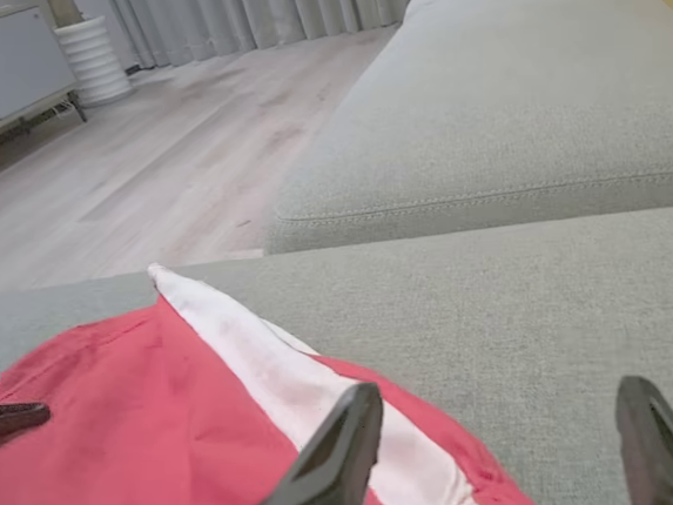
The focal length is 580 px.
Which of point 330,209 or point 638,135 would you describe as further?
point 330,209

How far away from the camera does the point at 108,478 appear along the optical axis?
24.5 cm

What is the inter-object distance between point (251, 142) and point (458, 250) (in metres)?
1.888

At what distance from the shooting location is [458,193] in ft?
1.800

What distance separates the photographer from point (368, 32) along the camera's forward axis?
3.569 metres

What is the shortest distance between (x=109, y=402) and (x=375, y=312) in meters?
0.132

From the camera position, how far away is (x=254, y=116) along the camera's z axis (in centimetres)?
250.9

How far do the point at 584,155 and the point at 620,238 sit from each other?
8.59 inches

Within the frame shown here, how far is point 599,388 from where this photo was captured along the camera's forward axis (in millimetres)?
215

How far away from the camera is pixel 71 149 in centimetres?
275.7

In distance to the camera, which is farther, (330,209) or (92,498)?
(330,209)

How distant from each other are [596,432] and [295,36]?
3931 mm

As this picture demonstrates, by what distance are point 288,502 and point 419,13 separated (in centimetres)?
141.3

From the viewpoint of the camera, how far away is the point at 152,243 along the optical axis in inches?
63.90

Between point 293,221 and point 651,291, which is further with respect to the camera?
point 293,221

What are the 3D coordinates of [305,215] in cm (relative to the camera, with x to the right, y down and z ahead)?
(-2.7, -3.4, 60.8)

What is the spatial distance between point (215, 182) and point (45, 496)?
1.717 metres

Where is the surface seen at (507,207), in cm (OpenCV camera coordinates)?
(15.5, -4.4, 52.9)

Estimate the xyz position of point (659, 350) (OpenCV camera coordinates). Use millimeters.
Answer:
(136, 39, 222)

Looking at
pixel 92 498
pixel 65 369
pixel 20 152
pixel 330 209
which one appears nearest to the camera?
pixel 92 498

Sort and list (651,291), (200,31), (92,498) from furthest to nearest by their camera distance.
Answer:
(200,31)
(651,291)
(92,498)

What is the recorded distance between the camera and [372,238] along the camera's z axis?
57.6cm

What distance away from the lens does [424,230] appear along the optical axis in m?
0.558
